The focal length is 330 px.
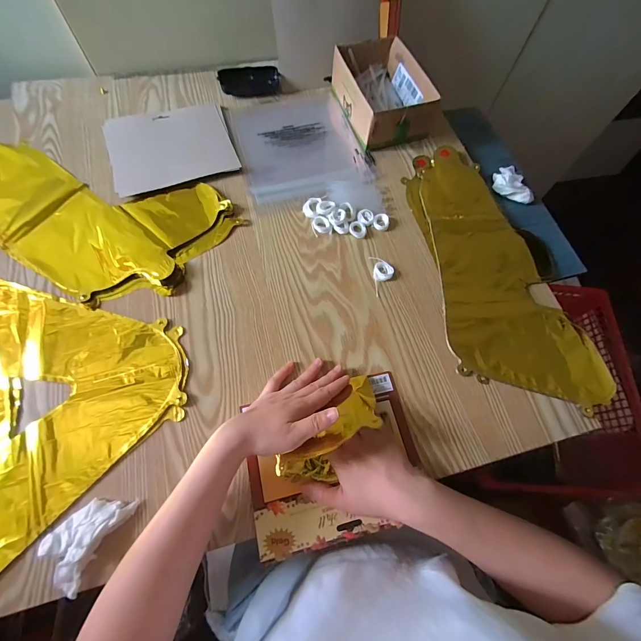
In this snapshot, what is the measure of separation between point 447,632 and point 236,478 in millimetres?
241

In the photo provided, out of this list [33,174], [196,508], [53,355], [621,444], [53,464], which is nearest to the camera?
[196,508]

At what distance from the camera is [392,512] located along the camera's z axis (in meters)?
0.32

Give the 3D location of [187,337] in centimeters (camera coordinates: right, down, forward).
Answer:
(-17.6, 2.2, 43.5)

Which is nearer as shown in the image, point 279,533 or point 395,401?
point 279,533

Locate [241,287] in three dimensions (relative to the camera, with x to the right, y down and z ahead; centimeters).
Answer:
(-11.3, -4.7, 46.7)

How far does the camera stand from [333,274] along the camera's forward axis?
0.48m

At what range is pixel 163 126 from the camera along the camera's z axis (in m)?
0.58

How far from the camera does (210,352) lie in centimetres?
42.9

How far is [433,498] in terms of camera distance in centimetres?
32.4

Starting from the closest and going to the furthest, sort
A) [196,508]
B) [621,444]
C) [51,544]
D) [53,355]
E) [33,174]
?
[196,508] < [51,544] < [53,355] < [33,174] < [621,444]

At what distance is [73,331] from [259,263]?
259mm

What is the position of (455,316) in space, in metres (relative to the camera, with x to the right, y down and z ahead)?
(0.187, -0.006, 0.456)

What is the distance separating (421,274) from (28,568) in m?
0.57

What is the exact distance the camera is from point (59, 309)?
0.44 meters

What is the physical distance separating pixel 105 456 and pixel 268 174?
0.47 metres

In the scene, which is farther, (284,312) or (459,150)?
(459,150)

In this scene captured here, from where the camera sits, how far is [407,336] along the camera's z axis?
0.45 metres

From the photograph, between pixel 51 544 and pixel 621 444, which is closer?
pixel 51 544

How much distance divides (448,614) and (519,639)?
0.04 metres

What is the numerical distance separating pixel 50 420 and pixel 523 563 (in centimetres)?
52.1

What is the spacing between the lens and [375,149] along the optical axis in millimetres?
596

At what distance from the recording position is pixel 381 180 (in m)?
0.56
